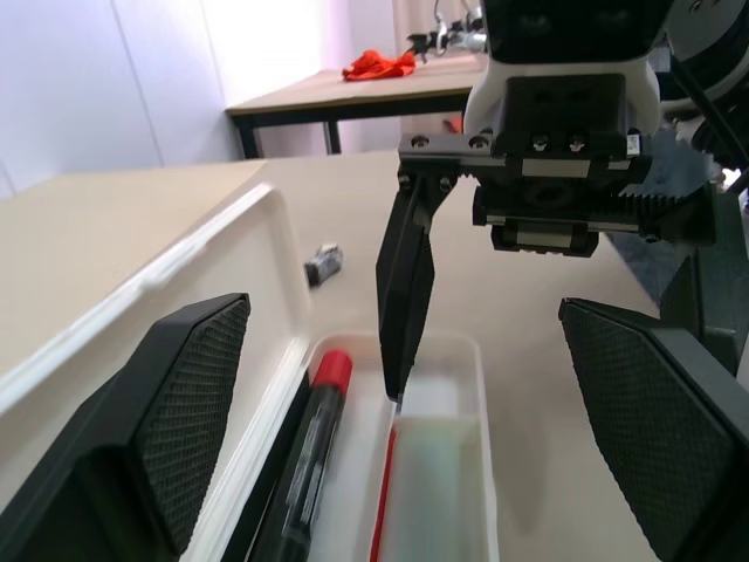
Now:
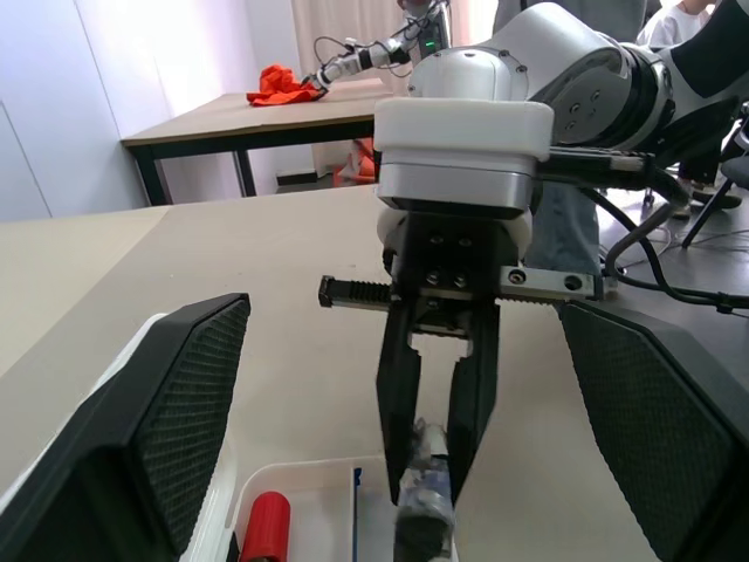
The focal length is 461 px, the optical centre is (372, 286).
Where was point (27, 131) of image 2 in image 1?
[152, 95]
